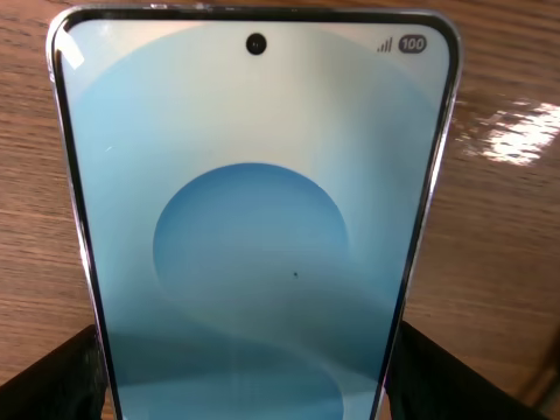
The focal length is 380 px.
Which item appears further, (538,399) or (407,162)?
(538,399)

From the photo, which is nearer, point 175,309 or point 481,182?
point 175,309

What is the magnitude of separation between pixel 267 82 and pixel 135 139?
0.03 metres

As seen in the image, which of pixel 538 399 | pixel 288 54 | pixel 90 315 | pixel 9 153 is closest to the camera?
pixel 288 54

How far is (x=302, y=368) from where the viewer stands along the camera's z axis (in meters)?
0.09

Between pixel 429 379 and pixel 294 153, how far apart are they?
48 mm

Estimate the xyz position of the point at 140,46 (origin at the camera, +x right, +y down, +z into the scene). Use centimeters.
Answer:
(-2.3, -2.8, 6.1)

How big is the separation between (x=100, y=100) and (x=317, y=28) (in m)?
0.04

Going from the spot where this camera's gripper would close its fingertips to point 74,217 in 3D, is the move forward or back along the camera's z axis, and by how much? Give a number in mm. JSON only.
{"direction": "forward", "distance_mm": 22}

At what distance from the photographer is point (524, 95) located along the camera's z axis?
0.362 ft

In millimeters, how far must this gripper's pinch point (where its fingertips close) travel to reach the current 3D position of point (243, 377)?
8

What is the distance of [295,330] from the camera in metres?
0.09

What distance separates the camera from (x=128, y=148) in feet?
0.22

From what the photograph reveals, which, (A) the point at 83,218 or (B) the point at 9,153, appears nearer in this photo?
(A) the point at 83,218

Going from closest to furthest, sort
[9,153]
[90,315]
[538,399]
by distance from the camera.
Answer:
[9,153] → [90,315] → [538,399]

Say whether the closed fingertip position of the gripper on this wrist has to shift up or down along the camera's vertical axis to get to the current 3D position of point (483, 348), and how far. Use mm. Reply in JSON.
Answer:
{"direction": "down", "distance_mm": 19}

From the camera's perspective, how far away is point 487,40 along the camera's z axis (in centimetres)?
10.3

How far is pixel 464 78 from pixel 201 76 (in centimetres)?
7.8

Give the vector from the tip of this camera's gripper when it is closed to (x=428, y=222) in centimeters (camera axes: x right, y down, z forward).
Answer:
(5.7, -3.0, 3.1)

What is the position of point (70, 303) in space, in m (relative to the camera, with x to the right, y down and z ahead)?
(-0.076, 0.034, 0.130)

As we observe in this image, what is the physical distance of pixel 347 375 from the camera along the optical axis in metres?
0.09

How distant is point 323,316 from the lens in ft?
0.28

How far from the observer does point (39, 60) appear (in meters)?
0.10

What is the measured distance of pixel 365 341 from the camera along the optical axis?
0.09 meters

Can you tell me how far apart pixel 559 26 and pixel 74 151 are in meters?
0.12

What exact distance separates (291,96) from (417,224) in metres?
0.04

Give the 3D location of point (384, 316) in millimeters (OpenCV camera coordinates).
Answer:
(23, 24, 88)
